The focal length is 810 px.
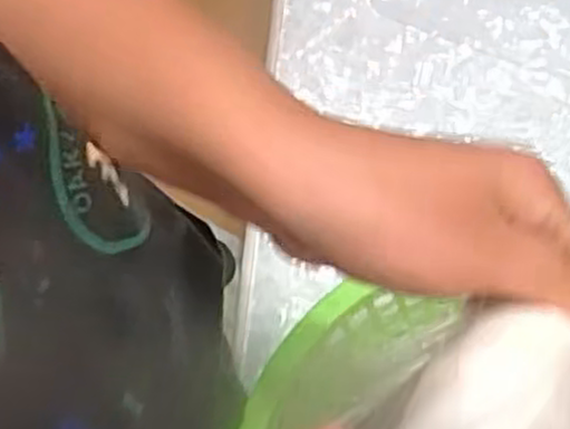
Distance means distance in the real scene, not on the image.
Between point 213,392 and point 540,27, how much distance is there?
427mm

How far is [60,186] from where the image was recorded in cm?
28.6

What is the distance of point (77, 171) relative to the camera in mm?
290

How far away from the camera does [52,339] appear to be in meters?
0.28

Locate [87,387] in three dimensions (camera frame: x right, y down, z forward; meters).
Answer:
(-0.066, 0.059, 0.298)

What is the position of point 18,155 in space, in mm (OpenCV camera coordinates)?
(-80, -18, 265)

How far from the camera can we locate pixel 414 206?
0.827 feet

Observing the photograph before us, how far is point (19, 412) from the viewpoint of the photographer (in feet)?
0.87

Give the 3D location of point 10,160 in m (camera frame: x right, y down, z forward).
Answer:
(-0.080, -0.017, 0.260)

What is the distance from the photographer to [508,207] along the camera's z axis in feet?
0.85

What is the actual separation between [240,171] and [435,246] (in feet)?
0.22

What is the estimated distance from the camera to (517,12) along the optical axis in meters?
0.65

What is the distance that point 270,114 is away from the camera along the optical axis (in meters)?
0.27

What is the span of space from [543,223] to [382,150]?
0.196ft

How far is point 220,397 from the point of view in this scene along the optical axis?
15.63 inches
